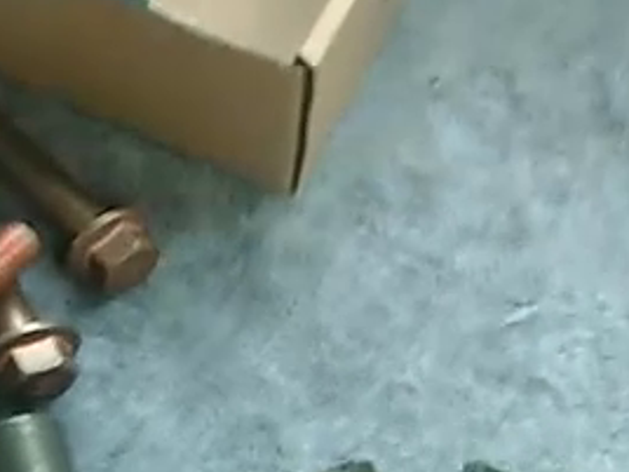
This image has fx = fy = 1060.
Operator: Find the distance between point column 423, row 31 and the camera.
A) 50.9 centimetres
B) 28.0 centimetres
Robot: B)
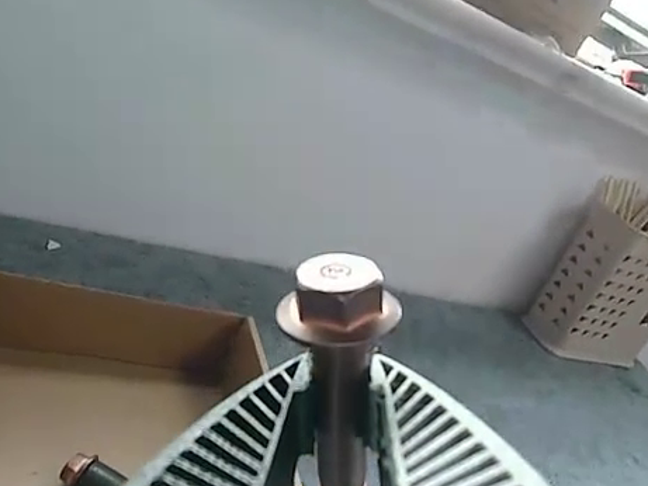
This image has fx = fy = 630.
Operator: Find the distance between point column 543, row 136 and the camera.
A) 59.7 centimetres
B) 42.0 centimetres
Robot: A)
